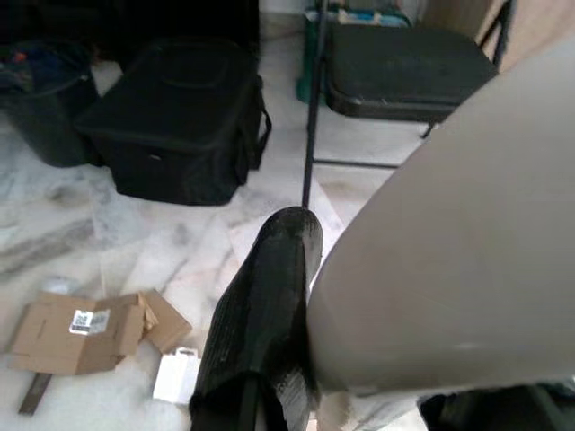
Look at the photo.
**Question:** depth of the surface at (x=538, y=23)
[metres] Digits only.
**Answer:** 1.030

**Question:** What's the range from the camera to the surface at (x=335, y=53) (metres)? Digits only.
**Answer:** 0.752

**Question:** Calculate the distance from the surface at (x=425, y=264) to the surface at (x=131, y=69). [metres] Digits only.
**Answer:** 1.052

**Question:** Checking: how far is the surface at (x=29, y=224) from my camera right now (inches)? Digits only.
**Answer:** 35.5

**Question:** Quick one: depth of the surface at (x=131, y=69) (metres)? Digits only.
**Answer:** 0.948

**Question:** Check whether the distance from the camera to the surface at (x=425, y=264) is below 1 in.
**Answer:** Nope.

